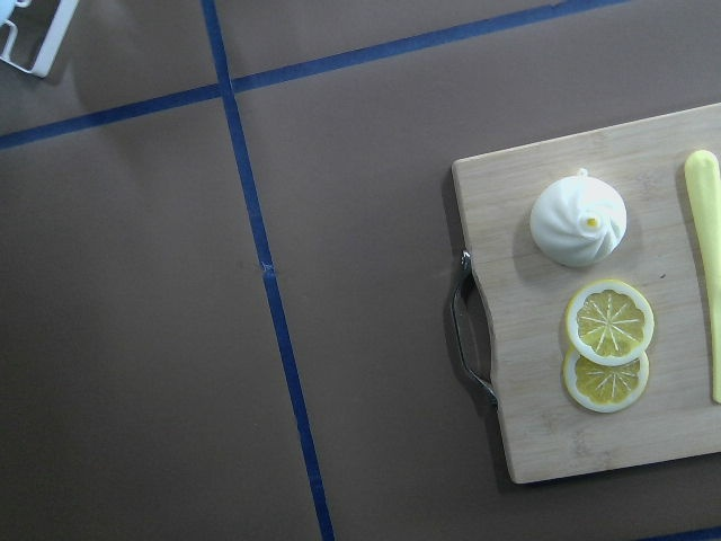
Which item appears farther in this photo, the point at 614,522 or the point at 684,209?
the point at 614,522

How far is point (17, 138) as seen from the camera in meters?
0.392

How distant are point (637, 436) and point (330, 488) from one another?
0.228m

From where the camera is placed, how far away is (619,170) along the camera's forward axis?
0.355m

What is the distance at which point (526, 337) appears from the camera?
370 mm

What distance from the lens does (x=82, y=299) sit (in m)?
0.402

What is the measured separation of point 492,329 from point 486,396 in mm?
54

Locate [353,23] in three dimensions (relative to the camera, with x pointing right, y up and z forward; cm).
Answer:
(-0.5, 17.6, 36.9)

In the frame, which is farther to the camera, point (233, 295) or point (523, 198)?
point (233, 295)

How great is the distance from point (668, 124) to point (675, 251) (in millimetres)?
86

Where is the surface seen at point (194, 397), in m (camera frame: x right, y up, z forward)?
(-0.129, -0.095, 0.404)

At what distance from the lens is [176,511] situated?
415mm

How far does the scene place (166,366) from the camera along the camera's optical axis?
40.3 centimetres

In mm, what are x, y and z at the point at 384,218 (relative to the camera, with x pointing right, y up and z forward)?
(17, 40, 381)

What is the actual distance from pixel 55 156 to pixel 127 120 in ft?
0.206

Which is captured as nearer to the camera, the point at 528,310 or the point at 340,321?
the point at 528,310

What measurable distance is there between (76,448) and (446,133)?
0.375m

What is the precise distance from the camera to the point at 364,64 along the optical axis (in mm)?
371

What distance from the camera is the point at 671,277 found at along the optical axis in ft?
1.183

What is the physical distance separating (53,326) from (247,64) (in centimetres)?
24.9

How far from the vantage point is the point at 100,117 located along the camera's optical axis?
387 millimetres
